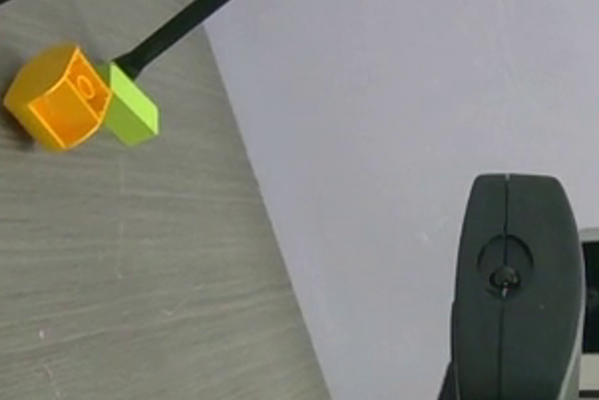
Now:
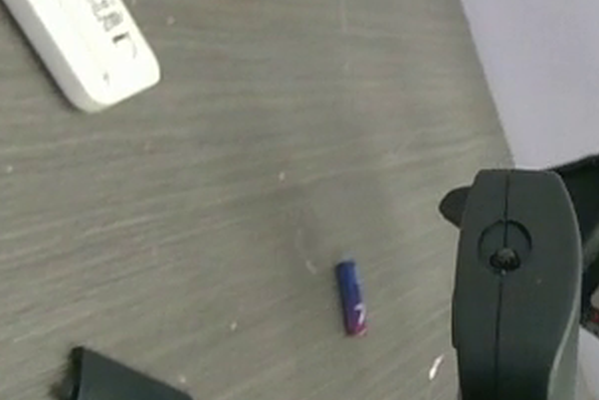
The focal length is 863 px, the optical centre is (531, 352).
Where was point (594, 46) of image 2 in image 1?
[380, 209]
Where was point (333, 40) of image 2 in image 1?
[108, 200]
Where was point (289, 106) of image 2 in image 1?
[54, 264]
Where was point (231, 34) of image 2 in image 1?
out of view
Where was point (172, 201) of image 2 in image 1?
out of view
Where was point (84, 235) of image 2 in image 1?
out of view
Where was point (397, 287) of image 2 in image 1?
out of view
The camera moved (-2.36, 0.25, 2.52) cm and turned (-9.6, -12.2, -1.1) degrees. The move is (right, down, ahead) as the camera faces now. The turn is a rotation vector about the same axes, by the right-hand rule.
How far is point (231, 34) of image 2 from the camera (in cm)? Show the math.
Match in image 1: out of view, so can't triangulate
Depth ~ 44.8 cm
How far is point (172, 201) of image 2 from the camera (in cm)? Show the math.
Match in image 1: out of view, so can't triangulate
Depth ~ 37.9 cm
